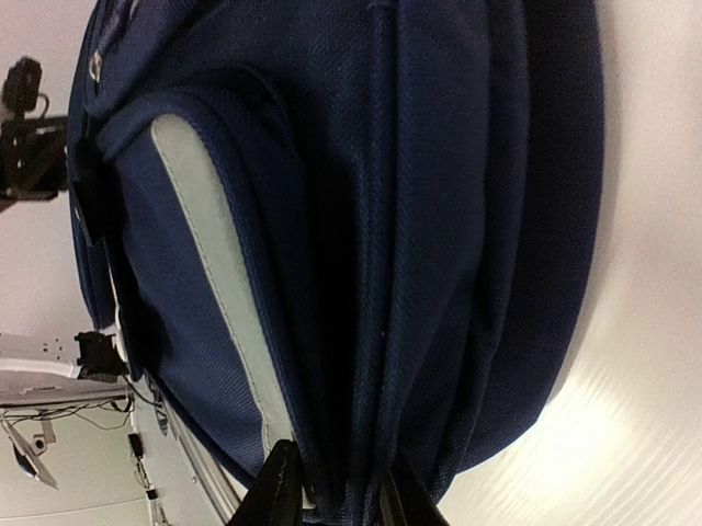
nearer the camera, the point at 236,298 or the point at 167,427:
The point at 236,298
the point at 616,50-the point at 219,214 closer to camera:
The point at 219,214
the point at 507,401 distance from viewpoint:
0.138 meters
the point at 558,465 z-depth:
0.139 meters
